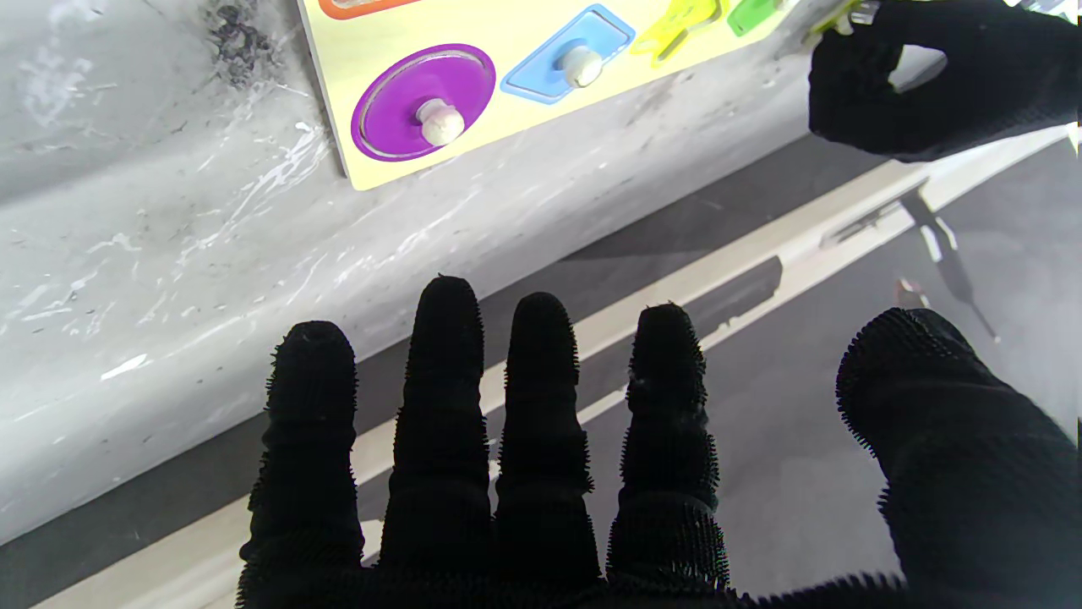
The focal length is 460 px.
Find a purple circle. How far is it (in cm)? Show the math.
Pixel: (449, 73)
Endpoints: (357, 145), (489, 58)
Apparent size = sqrt((489 - 357)^2 + (145 - 58)^2) = 158 px
True size ≈ 4.9 cm
Depth = focal length * true size / apparent size = 460 * 4.9 / 158 = 14.3 cm
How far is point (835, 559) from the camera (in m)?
0.56
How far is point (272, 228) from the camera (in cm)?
17.0
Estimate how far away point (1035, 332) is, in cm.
69.3
